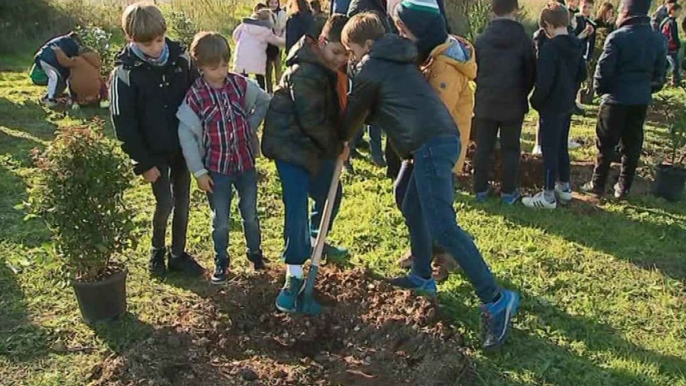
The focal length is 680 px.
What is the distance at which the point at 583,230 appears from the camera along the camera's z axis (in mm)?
5461

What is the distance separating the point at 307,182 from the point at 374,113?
0.65m

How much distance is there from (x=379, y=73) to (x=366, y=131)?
4.57 meters

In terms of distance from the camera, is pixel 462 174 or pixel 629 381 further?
pixel 462 174

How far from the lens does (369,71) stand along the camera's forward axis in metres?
3.52

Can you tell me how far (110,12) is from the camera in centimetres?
1761

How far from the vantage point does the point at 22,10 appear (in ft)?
53.5

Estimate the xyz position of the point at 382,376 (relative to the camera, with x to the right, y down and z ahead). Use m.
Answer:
(0.21, 0.96, 3.57)

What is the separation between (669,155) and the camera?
23.9 ft

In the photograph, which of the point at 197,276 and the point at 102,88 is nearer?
the point at 197,276

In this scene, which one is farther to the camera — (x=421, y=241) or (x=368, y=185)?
(x=368, y=185)

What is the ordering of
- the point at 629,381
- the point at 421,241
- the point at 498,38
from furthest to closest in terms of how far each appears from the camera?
the point at 498,38
the point at 421,241
the point at 629,381

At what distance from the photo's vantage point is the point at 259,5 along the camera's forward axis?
9828 mm

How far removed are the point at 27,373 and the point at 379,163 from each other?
162 inches

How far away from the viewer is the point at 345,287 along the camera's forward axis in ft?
14.4

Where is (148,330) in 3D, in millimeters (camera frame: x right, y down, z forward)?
(-1127, 798, 3934)

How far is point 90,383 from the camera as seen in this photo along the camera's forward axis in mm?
3486

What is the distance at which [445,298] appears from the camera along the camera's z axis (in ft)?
14.3

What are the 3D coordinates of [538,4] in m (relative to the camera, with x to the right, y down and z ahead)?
(5.96, -5.74, 20.67)

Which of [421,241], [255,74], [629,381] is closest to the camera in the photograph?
[629,381]

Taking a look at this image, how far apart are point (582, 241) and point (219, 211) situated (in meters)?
2.83

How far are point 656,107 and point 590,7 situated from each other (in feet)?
5.57

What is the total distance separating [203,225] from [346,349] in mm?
2088
